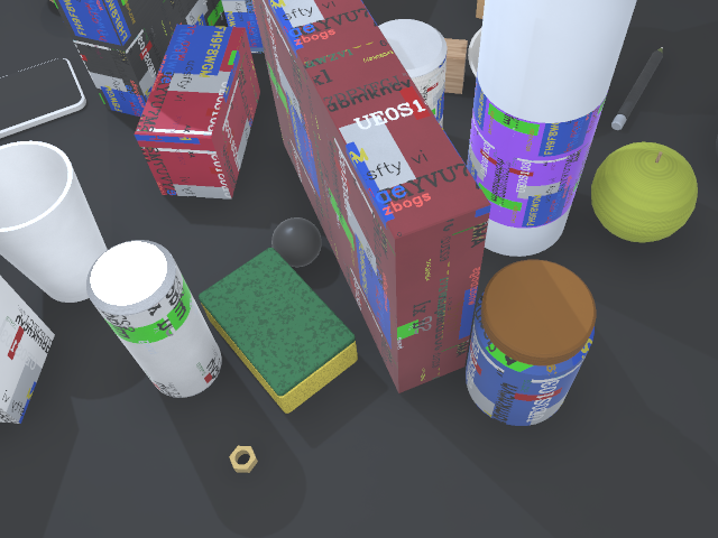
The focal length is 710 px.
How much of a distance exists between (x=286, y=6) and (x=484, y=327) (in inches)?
9.37

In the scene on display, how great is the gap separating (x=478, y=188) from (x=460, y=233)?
0.025 metres

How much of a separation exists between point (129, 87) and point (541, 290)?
0.428 meters

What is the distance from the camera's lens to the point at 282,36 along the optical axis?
46.2cm

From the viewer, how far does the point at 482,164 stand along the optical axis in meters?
0.513

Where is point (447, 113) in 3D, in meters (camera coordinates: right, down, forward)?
(0.084, -0.147, 0.670)

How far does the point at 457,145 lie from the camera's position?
2.127 feet

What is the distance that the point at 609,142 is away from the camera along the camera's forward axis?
640 mm

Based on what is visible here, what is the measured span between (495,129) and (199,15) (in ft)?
1.240

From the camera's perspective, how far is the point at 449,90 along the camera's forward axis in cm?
68.2

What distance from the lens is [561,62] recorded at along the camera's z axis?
40.7cm

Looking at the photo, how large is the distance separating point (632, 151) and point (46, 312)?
0.477 metres

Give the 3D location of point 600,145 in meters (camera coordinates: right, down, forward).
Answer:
(0.221, -0.113, 0.639)

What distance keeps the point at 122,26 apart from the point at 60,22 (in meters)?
0.213

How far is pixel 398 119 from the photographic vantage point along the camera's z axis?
39.6 cm

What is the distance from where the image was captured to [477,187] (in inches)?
14.47

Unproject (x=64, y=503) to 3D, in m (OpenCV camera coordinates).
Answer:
(-0.200, 0.160, 0.494)

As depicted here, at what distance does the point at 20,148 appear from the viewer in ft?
1.713
